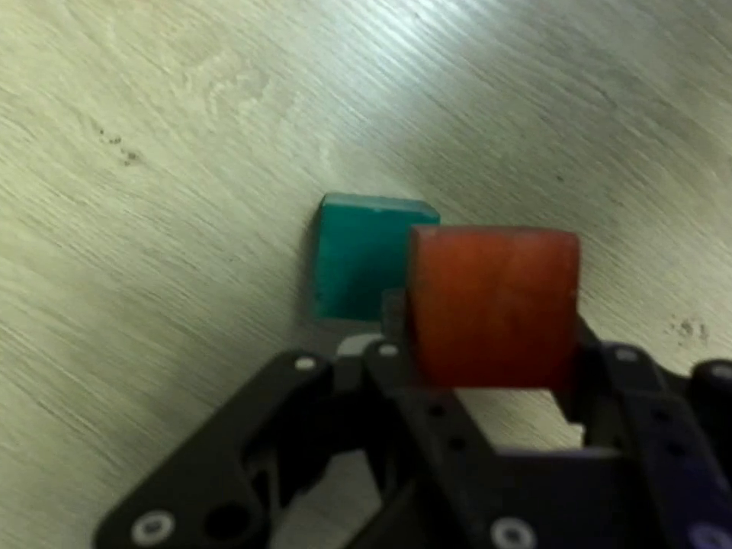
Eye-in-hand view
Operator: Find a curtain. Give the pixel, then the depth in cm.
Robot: not in view
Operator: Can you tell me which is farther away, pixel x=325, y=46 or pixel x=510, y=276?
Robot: pixel x=325, y=46
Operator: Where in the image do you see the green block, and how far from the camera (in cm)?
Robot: x=359, y=256, 22.6 centimetres
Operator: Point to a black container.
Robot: not found
